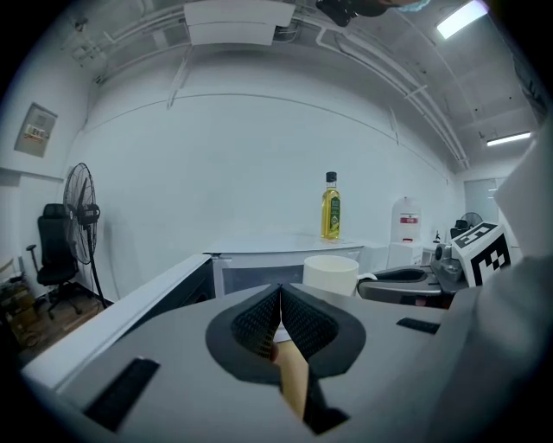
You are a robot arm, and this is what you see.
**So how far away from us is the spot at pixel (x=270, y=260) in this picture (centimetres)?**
22.9 cm or so.

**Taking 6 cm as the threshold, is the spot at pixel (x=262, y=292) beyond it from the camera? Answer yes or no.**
yes

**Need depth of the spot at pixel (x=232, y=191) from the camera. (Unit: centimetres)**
Looks like 88.1 cm.

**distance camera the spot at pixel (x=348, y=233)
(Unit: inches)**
About 42.0 in.

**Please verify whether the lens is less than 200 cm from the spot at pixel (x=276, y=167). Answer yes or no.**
yes

